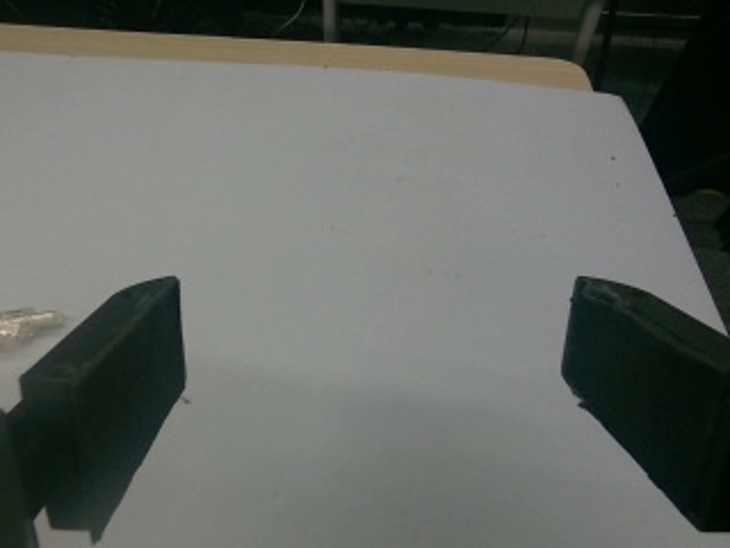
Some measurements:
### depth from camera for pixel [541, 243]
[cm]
Pixel [541, 243] appears at a camera distance of 23.9 cm.

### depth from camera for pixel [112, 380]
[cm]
Pixel [112, 380] appears at a camera distance of 6.8 cm.

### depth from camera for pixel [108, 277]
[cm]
Pixel [108, 277] appears at a camera distance of 21.4 cm.

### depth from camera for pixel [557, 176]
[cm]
Pixel [557, 176] appears at a camera distance of 27.4 cm.

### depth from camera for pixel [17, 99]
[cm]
Pixel [17, 99] appears at a camera distance of 31.7 cm.

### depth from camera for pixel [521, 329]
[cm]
Pixel [521, 329] appears at a camera distance of 20.5 cm.

